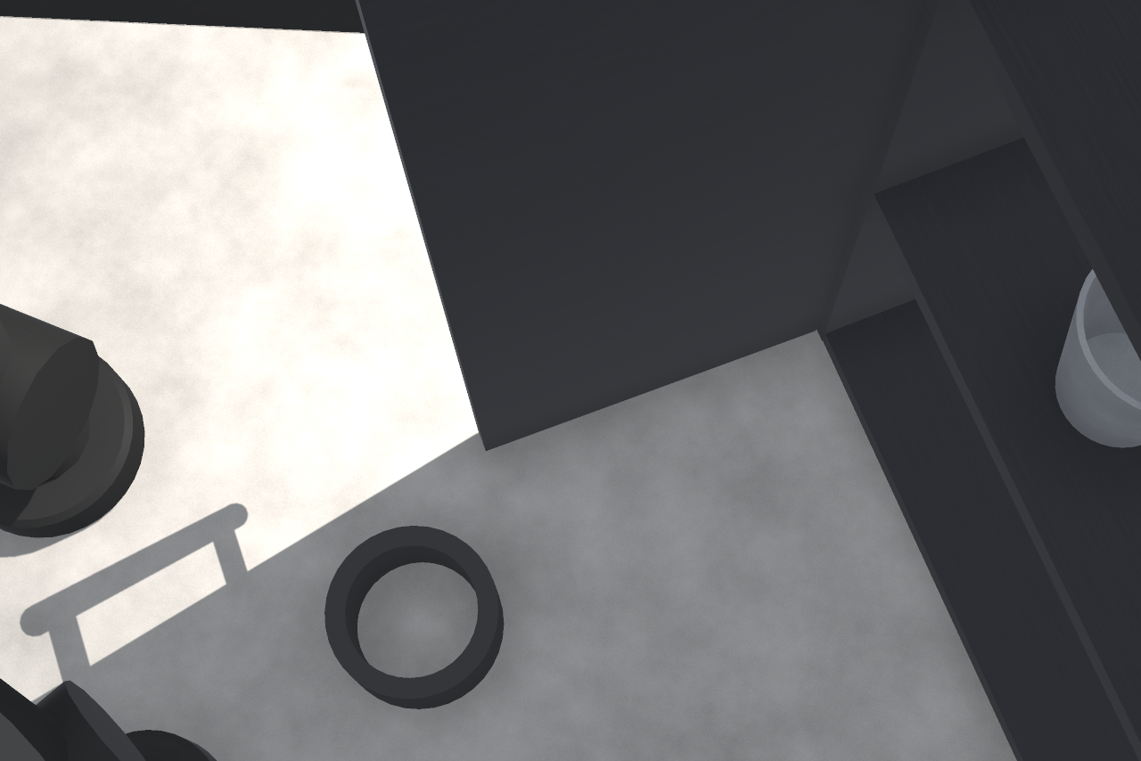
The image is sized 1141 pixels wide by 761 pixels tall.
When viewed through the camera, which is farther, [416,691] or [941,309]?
[416,691]

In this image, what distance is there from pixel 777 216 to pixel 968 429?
0.25 m

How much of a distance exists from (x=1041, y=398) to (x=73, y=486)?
56.0cm

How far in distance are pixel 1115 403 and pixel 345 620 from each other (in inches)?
17.83

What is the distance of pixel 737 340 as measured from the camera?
1030 mm

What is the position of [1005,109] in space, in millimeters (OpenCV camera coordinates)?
(207, -129, 817)

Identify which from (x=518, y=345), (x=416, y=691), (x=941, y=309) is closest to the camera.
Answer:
(x=941, y=309)

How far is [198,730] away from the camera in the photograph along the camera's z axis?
100.9cm

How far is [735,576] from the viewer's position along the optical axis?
102.8 centimetres

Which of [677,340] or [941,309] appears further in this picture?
[677,340]

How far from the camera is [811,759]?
3.261 feet

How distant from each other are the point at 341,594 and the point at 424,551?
0.06 m

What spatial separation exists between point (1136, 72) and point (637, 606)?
0.49m

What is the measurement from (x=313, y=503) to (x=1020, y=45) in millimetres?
557

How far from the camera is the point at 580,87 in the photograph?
0.65 metres

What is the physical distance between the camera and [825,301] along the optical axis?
3.365ft

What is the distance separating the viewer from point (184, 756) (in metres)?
0.97

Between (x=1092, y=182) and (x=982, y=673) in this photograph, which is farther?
(x=982, y=673)

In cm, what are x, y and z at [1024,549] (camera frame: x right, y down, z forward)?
(26.8, 10.0, 101.4)

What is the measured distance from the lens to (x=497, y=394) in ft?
3.14

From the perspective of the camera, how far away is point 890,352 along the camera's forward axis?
3.456ft

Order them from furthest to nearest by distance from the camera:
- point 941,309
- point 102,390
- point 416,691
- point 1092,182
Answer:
point 102,390 > point 416,691 > point 941,309 > point 1092,182

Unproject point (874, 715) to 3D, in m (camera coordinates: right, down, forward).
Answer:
(0.177, 0.195, 1.001)
